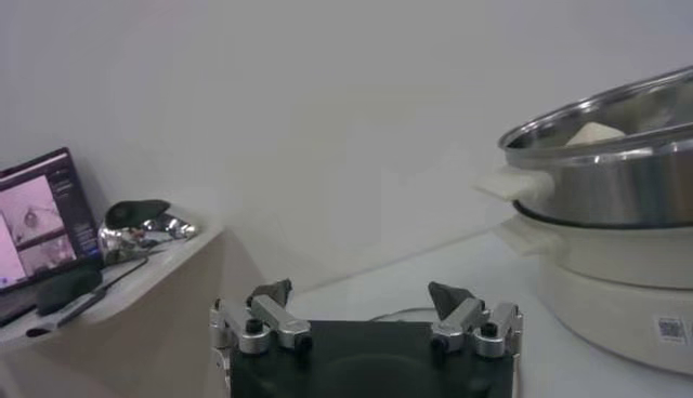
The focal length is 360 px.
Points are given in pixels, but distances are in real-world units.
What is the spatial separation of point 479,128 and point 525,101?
97mm

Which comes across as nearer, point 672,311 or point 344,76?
point 672,311

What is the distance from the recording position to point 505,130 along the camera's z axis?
67.9 centimetres

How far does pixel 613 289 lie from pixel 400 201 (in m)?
0.44

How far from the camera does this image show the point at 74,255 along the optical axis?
28.77 inches

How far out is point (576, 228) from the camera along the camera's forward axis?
301 millimetres

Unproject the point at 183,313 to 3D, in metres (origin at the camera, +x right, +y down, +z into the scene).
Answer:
(-0.377, 0.257, 0.810)

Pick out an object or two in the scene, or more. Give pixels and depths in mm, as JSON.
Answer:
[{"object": "steamer", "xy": [618, 184], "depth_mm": 264}]

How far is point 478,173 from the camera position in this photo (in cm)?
70.0

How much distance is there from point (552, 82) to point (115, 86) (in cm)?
83.8

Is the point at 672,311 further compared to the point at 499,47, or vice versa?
the point at 499,47

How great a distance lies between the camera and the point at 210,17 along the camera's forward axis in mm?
657

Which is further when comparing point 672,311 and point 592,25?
point 592,25

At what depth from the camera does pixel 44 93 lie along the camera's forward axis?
703 millimetres

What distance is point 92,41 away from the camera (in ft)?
2.22

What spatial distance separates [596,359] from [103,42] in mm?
912

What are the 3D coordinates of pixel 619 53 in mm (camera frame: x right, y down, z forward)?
(489, -265, 636)

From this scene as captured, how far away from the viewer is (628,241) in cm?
27.5
